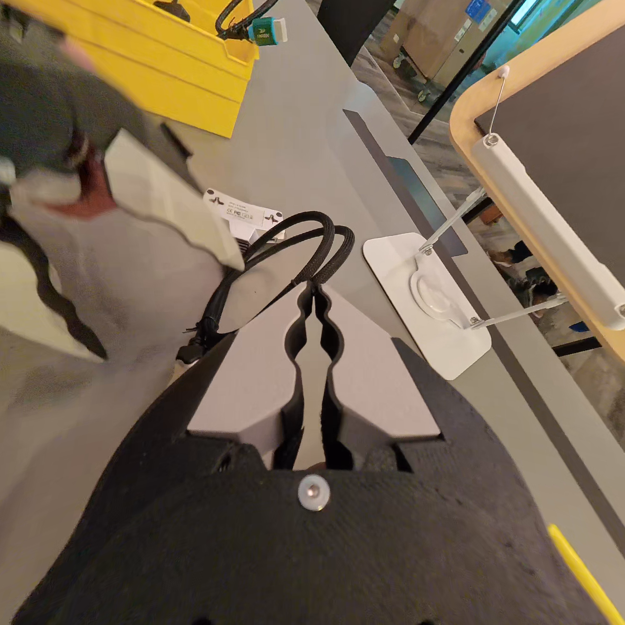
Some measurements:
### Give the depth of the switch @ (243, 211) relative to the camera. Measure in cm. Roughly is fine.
about 29 centimeters

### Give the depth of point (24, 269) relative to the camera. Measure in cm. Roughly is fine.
about 12 centimeters

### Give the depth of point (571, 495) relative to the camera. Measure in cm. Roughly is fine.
about 35 centimeters

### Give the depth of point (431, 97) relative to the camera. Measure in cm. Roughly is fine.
about 322 centimeters

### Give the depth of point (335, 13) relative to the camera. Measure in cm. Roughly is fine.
about 97 centimeters

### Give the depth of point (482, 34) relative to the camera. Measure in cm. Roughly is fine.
about 269 centimeters

